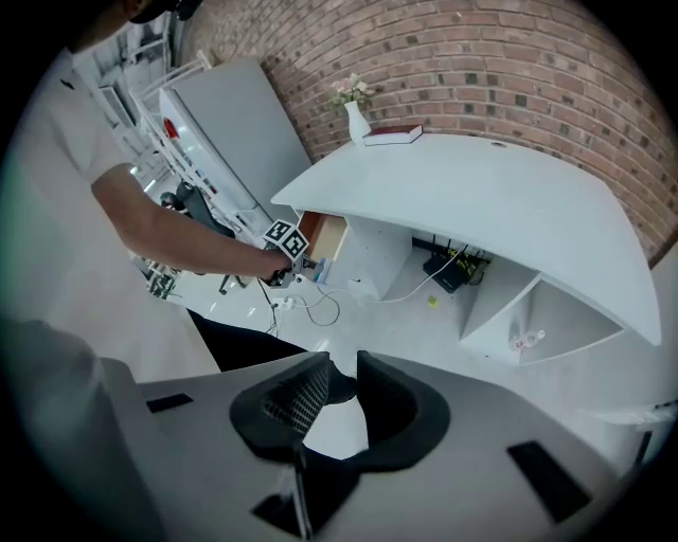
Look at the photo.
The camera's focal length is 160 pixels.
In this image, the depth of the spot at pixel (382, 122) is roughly 0.64m.
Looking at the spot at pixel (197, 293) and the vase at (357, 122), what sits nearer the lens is the vase at (357, 122).
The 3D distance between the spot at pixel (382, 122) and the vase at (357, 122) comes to 0.14m.
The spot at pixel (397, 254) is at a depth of 0.98m.
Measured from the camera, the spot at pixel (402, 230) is 0.91m away.
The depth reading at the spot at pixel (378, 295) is 0.99m.
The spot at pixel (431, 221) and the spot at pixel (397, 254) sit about 0.74m from each other.
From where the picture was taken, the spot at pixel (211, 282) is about 2.16m away.
